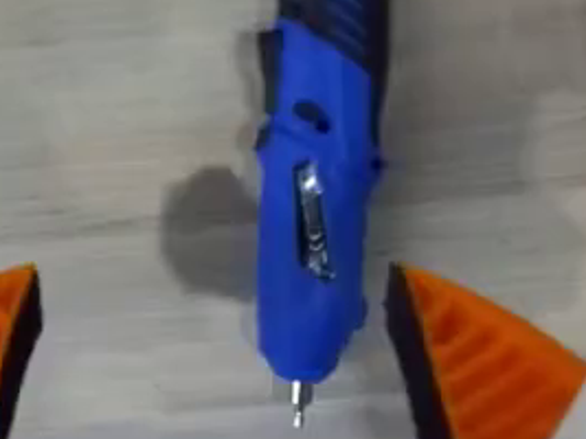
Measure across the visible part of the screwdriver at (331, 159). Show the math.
Physical size: about 5.0 cm
Opposite edges: (259, 158), (380, 160)
Size in the image = sqrt((380 - 259)^2 + (160 - 158)^2) = 121 px
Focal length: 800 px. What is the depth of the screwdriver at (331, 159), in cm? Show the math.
Distance from the camera = focal length * physical size / size in the image = 800 * 5.0 / 121 = 33.1 cm
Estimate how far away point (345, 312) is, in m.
0.339
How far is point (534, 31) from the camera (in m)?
0.349
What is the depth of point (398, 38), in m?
0.356
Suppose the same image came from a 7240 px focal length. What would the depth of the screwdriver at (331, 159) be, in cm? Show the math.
Distance from the camera = focal length * physical size / size in the image = 7240 * 5.0 / 121 = 299.2 cm
